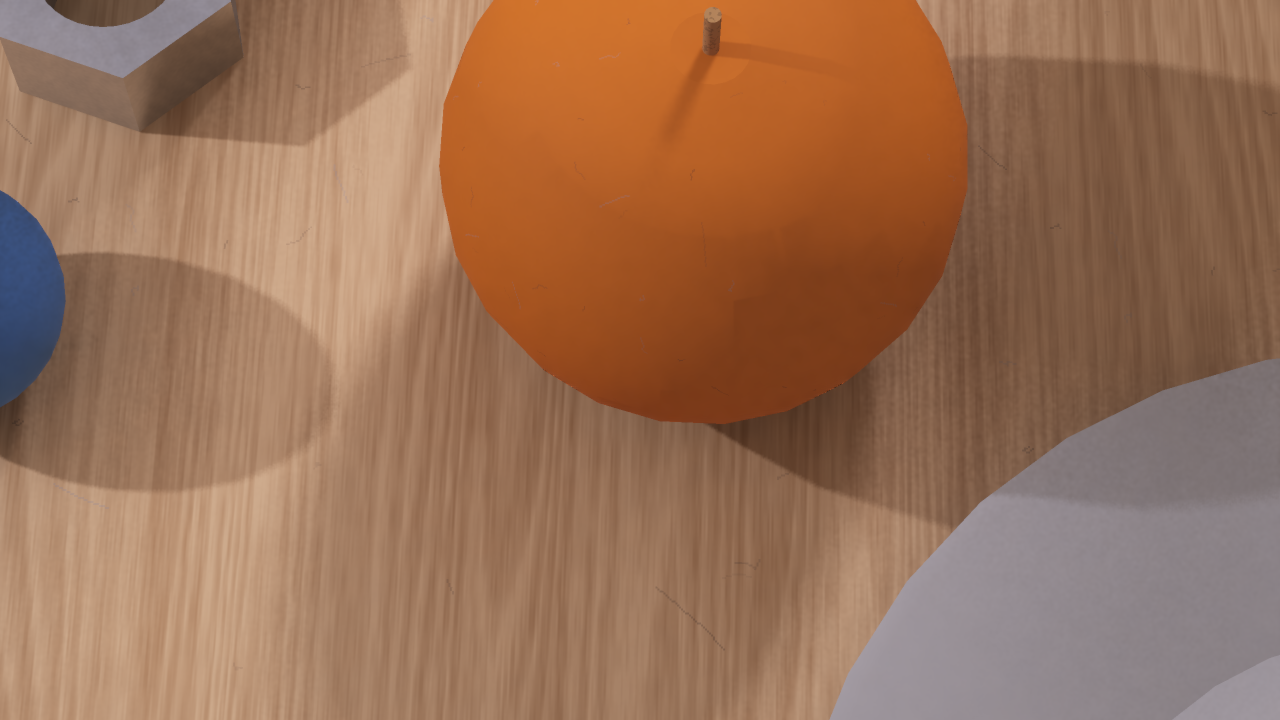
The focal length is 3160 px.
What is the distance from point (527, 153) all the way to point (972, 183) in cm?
10.2

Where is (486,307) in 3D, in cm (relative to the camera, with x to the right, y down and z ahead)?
(-2.4, -0.8, 48.8)

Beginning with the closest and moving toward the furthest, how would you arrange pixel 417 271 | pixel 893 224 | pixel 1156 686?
pixel 893 224 < pixel 1156 686 < pixel 417 271

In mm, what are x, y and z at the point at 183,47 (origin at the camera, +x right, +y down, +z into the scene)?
(-76, -52, 525)

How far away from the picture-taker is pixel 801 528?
512 mm

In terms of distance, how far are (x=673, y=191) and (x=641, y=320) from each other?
0.068 ft

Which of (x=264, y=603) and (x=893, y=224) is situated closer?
(x=893, y=224)

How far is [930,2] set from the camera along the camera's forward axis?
1.798 ft

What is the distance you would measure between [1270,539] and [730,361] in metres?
0.097

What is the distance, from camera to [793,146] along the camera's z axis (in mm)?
457

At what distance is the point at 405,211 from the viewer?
53.2 centimetres

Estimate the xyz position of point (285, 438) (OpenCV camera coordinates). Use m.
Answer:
(-0.058, 0.013, 0.517)

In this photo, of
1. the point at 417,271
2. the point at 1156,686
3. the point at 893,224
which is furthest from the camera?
the point at 417,271

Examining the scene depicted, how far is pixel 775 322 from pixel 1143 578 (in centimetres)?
7.9

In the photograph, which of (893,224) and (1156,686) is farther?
(1156,686)

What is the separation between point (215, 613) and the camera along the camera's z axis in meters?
0.506

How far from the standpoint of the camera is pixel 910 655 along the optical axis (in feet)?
1.599

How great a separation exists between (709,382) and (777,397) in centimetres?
1.4

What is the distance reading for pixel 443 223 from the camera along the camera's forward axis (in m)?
0.531

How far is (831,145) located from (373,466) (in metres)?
0.103

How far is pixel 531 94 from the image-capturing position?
46.4 centimetres

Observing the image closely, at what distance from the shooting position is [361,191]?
53.4 cm

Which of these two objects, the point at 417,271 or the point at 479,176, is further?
the point at 417,271
